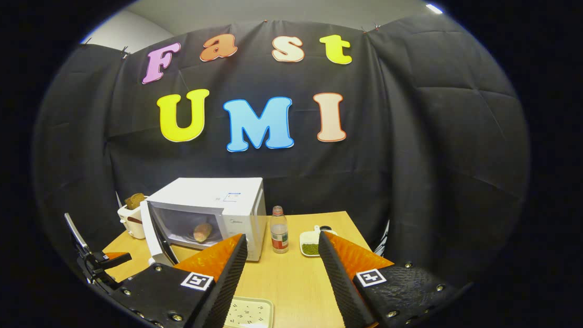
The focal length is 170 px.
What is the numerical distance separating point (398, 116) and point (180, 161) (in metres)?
1.190

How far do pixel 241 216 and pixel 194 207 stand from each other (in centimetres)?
15.5

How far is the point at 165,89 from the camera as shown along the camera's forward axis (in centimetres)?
68.5

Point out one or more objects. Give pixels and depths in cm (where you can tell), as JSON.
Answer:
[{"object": "desk", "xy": [295, 287], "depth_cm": 36.5}, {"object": "food", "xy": [202, 231], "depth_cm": 49.4}, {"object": "pale tray", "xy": [250, 314]}]

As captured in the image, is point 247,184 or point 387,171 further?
point 387,171

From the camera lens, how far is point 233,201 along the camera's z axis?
0.478m

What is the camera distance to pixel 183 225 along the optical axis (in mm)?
489

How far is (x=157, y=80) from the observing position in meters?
0.653

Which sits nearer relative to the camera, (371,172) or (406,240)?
(406,240)

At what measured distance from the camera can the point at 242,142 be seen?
82.2 cm

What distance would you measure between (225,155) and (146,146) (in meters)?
0.520

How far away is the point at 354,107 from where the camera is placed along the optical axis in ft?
2.745

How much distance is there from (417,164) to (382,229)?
0.637 meters

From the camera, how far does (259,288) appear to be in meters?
0.352

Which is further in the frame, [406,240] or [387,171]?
[387,171]

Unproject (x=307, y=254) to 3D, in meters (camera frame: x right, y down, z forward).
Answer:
(0.060, 0.355, 0.505)

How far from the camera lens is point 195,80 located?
2.359 ft

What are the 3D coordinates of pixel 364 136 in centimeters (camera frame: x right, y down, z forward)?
(41.1, -17.3, 86.6)
